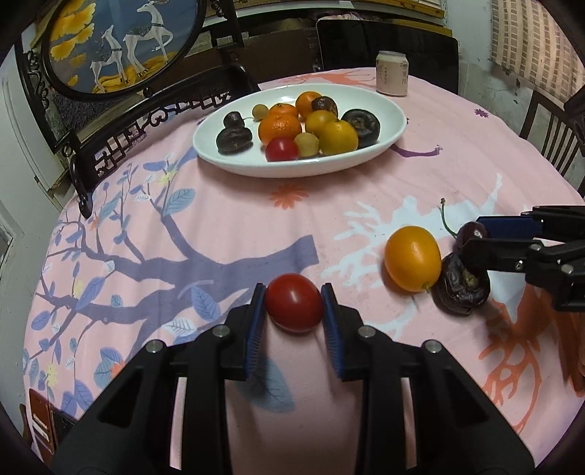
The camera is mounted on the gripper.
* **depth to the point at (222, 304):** 13.3 cm
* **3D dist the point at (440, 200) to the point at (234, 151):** 21.8 cm
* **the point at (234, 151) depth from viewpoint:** 23.8 cm
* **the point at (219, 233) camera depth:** 17.1 cm
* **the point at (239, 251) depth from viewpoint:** 15.8 cm
